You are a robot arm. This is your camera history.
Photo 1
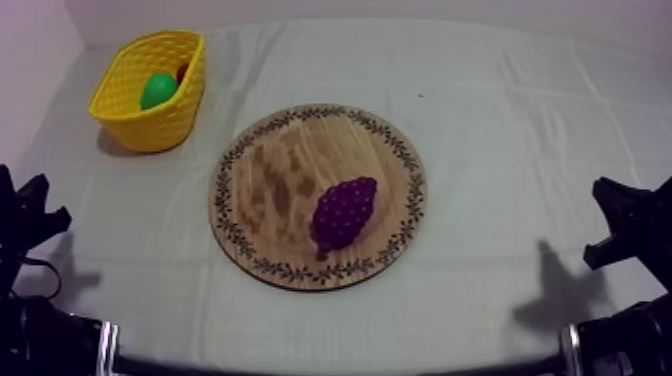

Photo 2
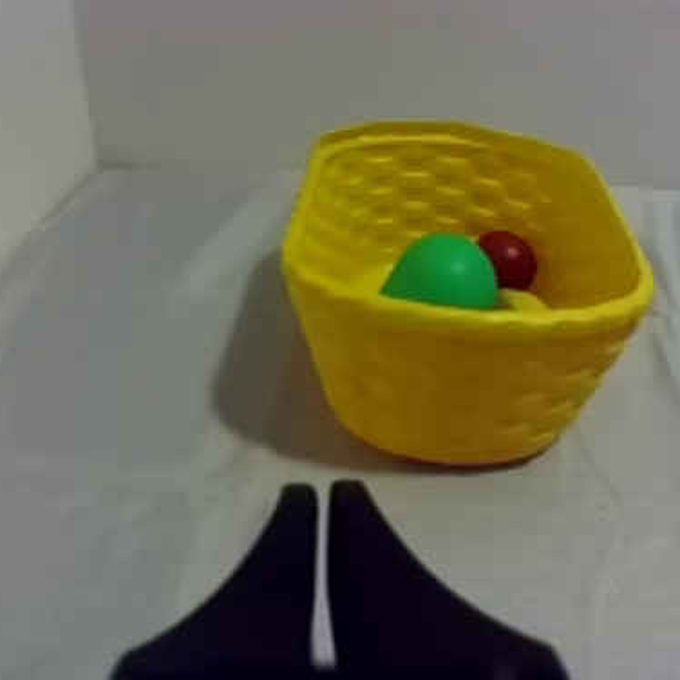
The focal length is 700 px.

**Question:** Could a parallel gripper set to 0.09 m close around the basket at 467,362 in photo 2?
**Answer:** No.

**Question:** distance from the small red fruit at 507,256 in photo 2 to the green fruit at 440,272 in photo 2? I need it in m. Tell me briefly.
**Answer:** roughly 0.083 m

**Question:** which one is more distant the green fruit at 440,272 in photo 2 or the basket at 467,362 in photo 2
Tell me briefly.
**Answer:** Probably the green fruit.

